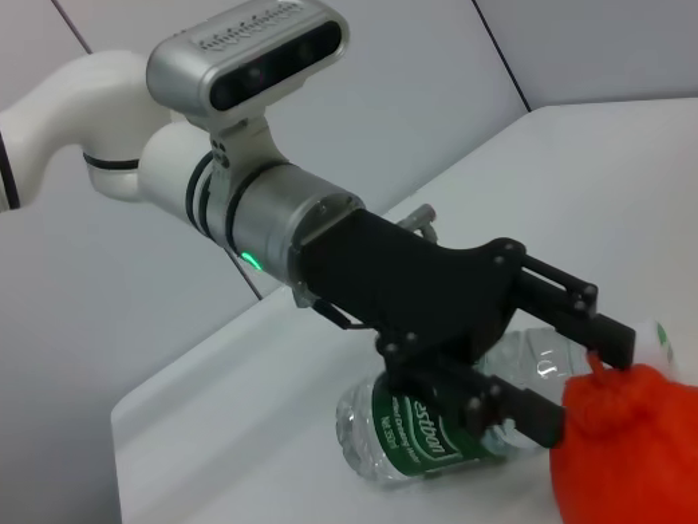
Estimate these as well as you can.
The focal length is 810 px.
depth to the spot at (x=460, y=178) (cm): 89.3
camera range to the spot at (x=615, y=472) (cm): 31.5
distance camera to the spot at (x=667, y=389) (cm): 31.9
